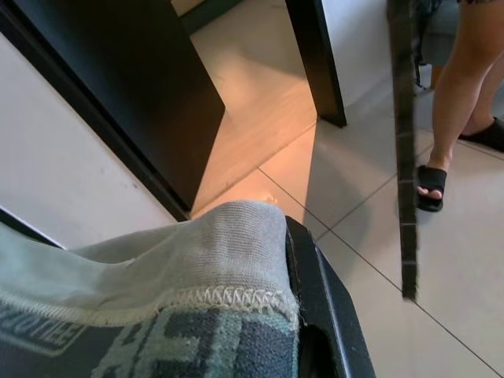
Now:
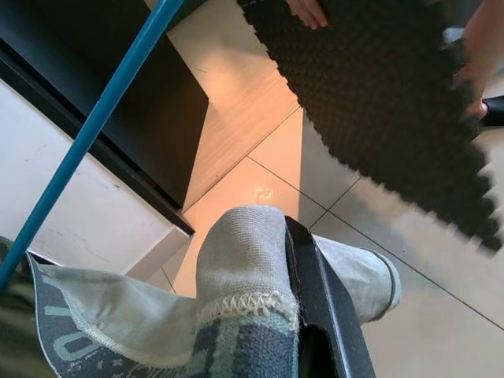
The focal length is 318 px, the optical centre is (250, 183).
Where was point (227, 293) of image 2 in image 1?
on the gripper
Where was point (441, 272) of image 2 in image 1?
[431, 300]
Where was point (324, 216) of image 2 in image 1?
[326, 234]
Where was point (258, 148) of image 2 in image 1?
[269, 161]
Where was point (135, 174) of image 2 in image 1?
[152, 176]
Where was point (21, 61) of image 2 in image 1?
[63, 63]
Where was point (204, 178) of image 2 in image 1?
[214, 184]
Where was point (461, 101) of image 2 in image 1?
moved
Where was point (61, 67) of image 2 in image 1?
[96, 70]
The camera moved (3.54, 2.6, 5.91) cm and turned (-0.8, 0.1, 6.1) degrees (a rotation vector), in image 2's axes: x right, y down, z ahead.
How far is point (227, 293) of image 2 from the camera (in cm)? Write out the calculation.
Match in image 1: it moves with the camera, so can't triangulate
Depth ~ 7.0 cm
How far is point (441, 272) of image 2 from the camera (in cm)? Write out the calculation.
Match in image 1: (431, 300)
Lens distortion: small
Without the rotation = (431, 300) rotated by (0.8, -0.1, -6.1) degrees = (441, 275)
Shift in y = 275 - 272 = 3 px, too small to triangulate
Depth ~ 77.1 cm
